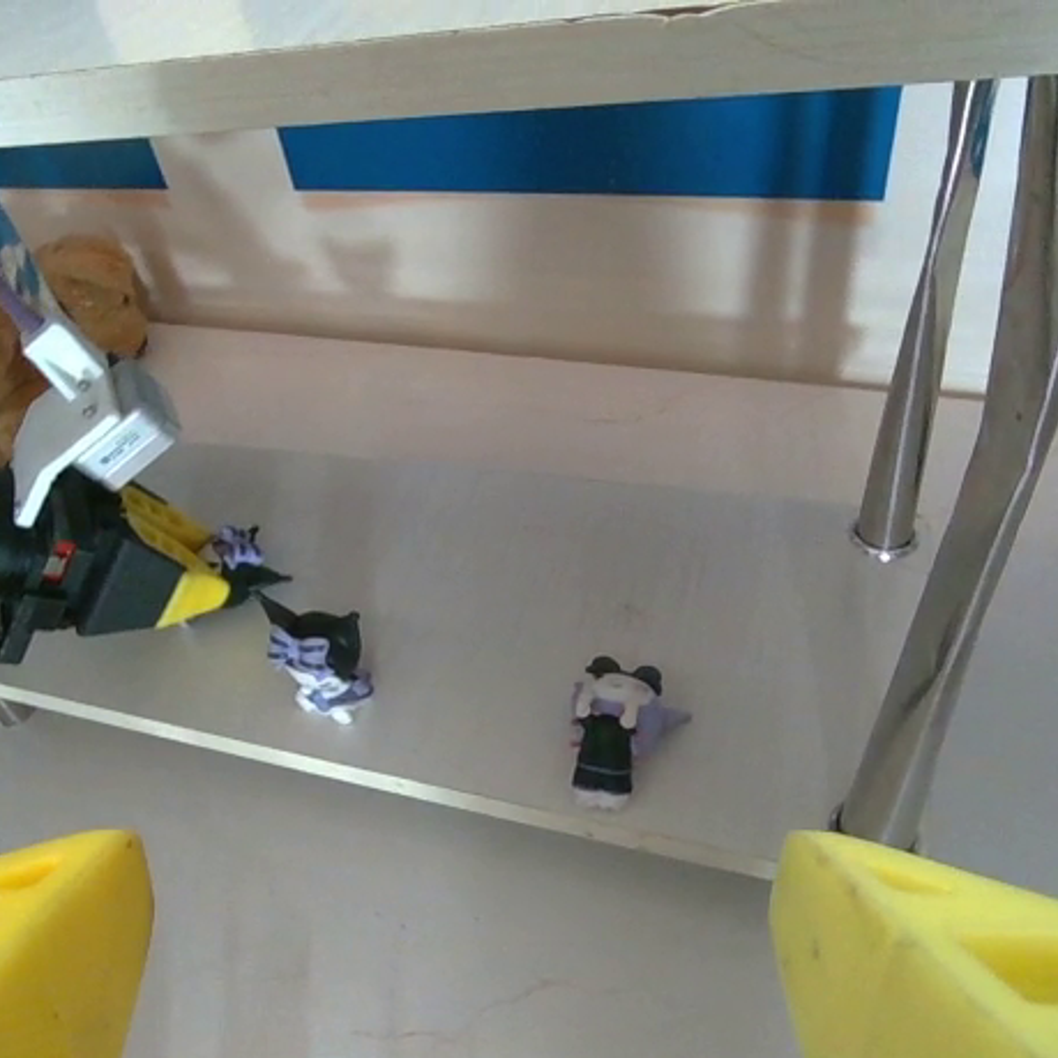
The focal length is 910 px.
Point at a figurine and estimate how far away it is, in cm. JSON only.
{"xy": [621, 720], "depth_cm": 34.8}
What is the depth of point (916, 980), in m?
0.067
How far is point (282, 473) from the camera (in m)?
0.550
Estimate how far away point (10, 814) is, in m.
0.488
